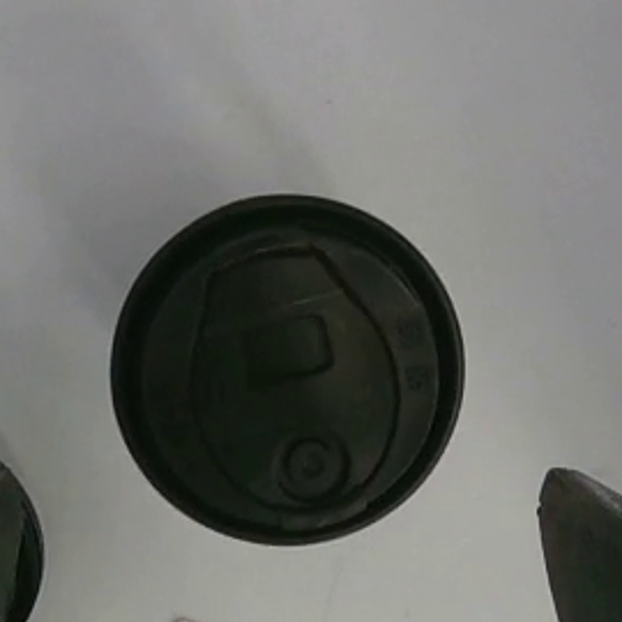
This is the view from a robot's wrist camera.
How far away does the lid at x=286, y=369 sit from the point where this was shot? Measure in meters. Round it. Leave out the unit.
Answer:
0.21
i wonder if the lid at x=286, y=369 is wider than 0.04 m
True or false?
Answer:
true
